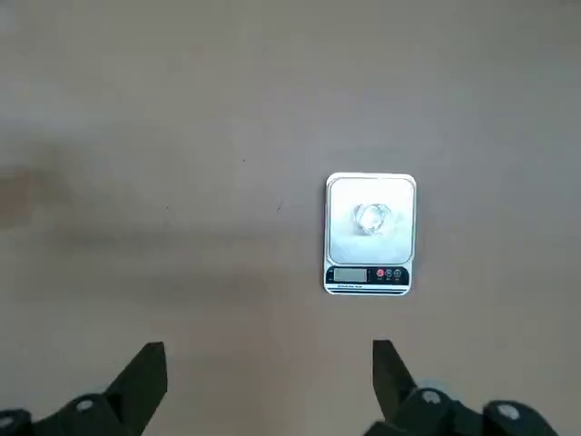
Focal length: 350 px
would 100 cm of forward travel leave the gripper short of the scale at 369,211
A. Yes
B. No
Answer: B.
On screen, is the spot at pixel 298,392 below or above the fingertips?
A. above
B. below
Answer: B.
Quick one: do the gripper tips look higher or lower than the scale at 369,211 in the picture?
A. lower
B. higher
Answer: A.
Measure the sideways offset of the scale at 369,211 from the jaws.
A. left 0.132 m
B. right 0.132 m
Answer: B.
